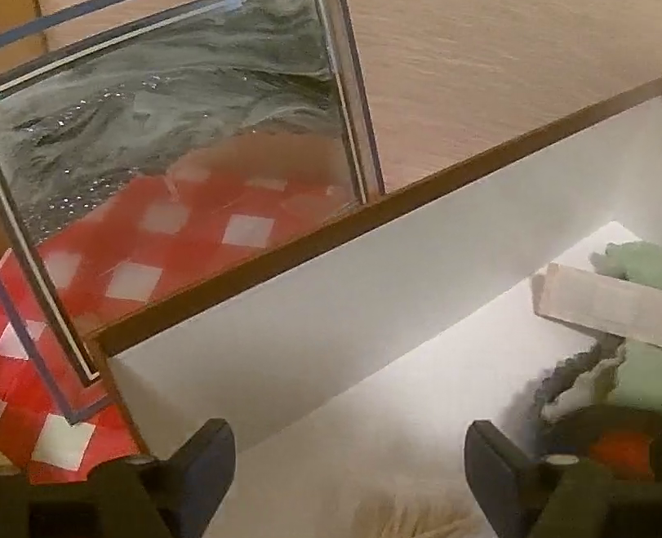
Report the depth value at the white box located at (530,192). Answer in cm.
28.3
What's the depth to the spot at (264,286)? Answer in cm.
20.7
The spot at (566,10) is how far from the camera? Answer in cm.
31.1
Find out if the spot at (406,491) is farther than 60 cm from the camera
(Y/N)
N
